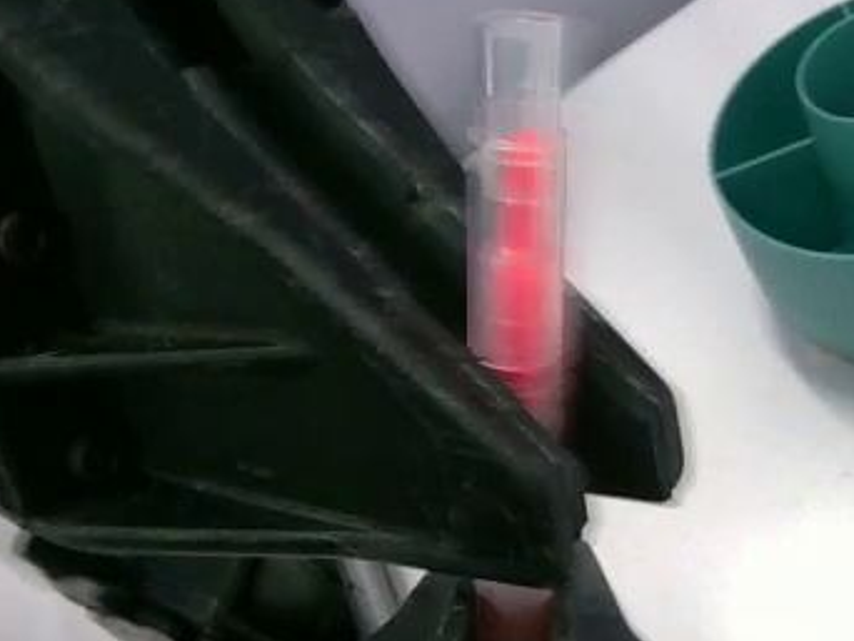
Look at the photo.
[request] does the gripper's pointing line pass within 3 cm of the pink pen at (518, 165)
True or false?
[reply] False
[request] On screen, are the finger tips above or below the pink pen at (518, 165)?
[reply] Below
